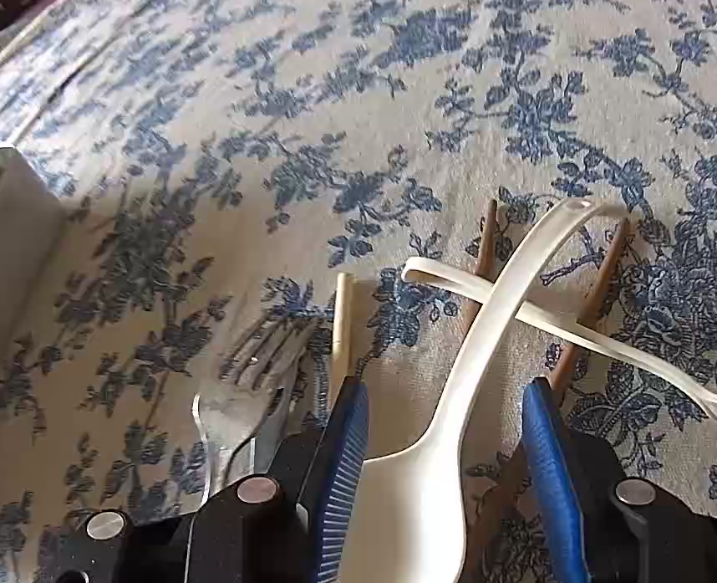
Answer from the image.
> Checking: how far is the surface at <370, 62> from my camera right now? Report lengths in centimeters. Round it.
The surface at <370, 62> sits about 27 centimeters away.
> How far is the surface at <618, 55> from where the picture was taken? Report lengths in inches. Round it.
9 inches or so.
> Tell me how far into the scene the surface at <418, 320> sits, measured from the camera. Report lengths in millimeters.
The depth is 174 millimeters.
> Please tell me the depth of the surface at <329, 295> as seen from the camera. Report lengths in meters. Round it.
Roughly 0.19 meters from the viewpoint.
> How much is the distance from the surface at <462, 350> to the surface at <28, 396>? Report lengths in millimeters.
Close to 203 millimeters.
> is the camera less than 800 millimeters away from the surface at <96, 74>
Yes.
